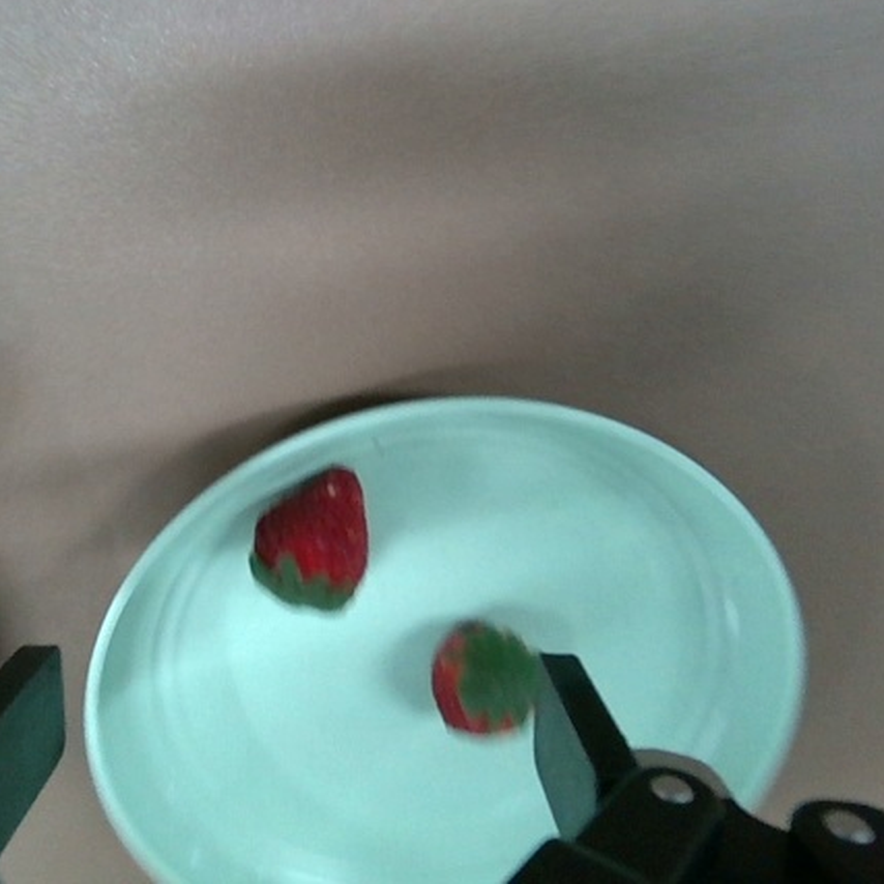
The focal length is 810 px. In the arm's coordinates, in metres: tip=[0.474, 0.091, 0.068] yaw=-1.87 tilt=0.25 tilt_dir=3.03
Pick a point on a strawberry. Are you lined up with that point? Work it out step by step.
Strawberry: at (311, 541)
Where the gripper would land: (303, 594)
Error right in the image ≈ 0.002 m
Error up in the image ≈ 0.013 m
Image right, in the arm's axes = (cos(yaw), sin(yaw)) = (cos(-1.87), sin(-1.87)) = (-0.295, -0.956)
Image up, in the arm's axes = (-sin(yaw), cos(yaw)) = (0.956, -0.295)
Move = error right · image right + error up · image up = 0.002 · (-0.295, -0.956) + 0.013 · (0.956, -0.295) = (0.012, -0.006) m
Goal = tip + move = (0.474, 0.091) + (0.012, -0.006) = (0.486, 0.085) m
Length of the move = √(0.012² + (-0.006)²) = 0.013 m
Lined up (within 0.02 m)? 0.013 < 0.02, so yes
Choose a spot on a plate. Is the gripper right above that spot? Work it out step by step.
Plate: at (270, 740)
Where the gripper would land: (303, 594)
Error right in the image ≈ -0.013 m
Error up in the image ≈ -0.072 m
Image right, in the arm's axes = (cos(yaw), sin(yaw)) = (cos(-1.87), sin(-1.87)) = (-0.295, -0.956)
Image up, in the arm's axes = (-sin(yaw), cos(yaw)) = (0.956, -0.295)
Move = error right · image right + error up · image up = -0.013 · (-0.295, -0.956) + (-0.072) · (0.956, -0.295) = (-0.065, 0.034) m
Goal = tip + move = (0.474, 0.091) + (-0.065, 0.034) = (0.409, 0.125) m
Length of the move = √((-0.065)² + 0.034²) = 0.073 m
Lined up (within 0.02 m)? 0.073 ≥ 0.02, so no
